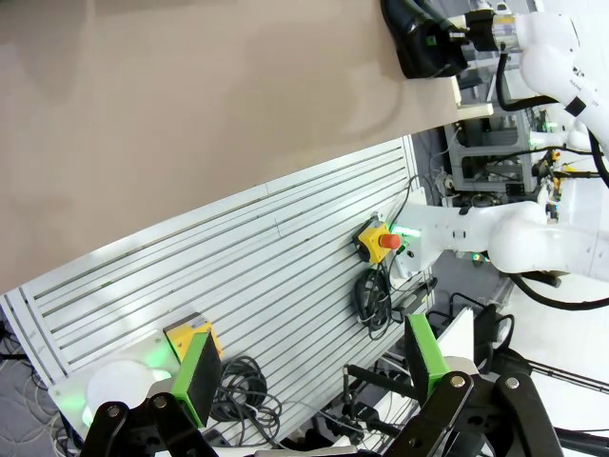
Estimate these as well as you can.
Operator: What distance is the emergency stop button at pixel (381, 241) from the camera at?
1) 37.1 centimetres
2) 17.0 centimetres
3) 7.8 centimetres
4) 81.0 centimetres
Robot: 4) 81.0 centimetres
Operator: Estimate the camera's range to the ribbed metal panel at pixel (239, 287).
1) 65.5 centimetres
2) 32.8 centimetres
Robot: 1) 65.5 centimetres
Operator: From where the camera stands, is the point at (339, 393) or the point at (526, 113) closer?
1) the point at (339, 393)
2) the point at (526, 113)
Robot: 1) the point at (339, 393)
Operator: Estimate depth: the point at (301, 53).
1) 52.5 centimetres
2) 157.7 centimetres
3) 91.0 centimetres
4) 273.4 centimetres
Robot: 1) 52.5 centimetres
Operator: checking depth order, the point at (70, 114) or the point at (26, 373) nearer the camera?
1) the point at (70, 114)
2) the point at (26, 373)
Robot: 1) the point at (70, 114)
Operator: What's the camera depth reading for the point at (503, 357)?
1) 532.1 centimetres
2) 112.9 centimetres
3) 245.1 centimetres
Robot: 3) 245.1 centimetres
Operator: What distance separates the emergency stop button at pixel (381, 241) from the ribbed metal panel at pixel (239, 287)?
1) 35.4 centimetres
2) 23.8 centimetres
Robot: 1) 35.4 centimetres
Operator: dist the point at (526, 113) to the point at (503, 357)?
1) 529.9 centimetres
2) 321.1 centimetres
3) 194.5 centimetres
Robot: 3) 194.5 centimetres
